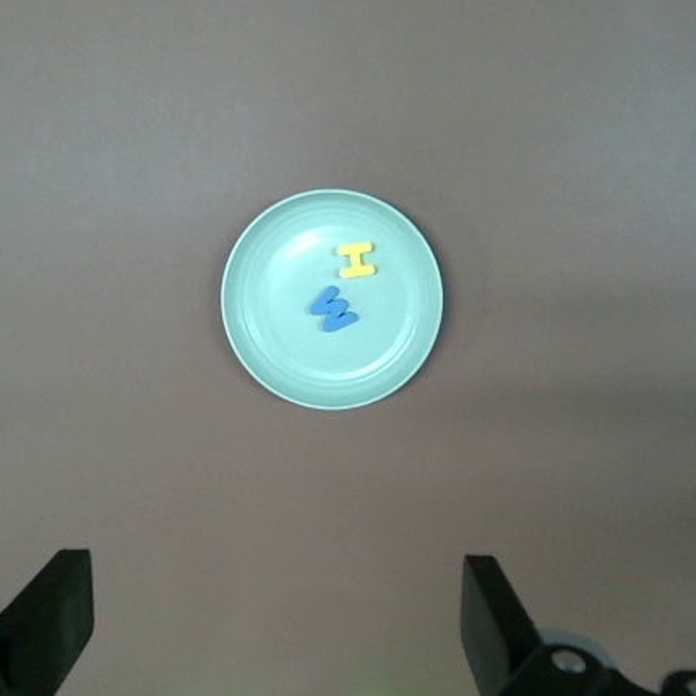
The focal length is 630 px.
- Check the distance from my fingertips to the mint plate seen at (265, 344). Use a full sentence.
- The mint plate seen at (265, 344) is located 43.7cm from the end effector's fingertips.
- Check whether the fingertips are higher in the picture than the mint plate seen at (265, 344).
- No.
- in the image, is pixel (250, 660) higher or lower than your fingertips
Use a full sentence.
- In the image, pixel (250, 660) appears lower than the fingertips.
